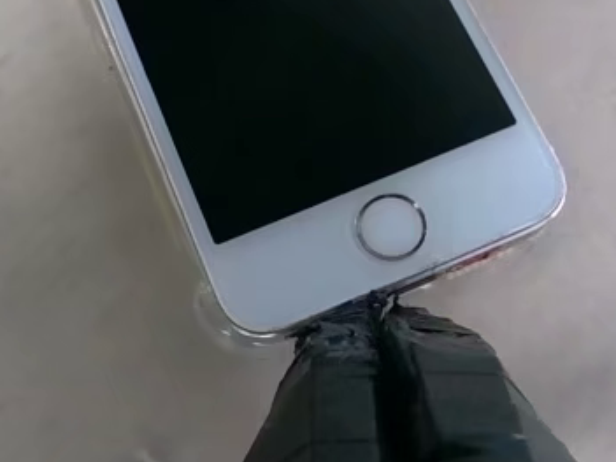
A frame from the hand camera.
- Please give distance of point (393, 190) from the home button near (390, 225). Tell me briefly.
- distance from point (393, 190) to the home button near (390, 225) is roughly 0.005 meters
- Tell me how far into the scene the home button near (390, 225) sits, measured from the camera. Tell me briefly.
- The home button near (390, 225) lies at roughly 0.103 meters from the camera.
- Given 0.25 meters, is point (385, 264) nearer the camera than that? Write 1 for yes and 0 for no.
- 1
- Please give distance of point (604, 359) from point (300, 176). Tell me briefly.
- The distance from point (604, 359) to point (300, 176) is 0.059 meters.
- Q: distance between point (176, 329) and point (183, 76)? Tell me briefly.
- The 3D distance between point (176, 329) and point (183, 76) comes to 0.039 meters.
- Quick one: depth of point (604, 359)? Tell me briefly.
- The camera is separated from point (604, 359) by 0.113 meters.
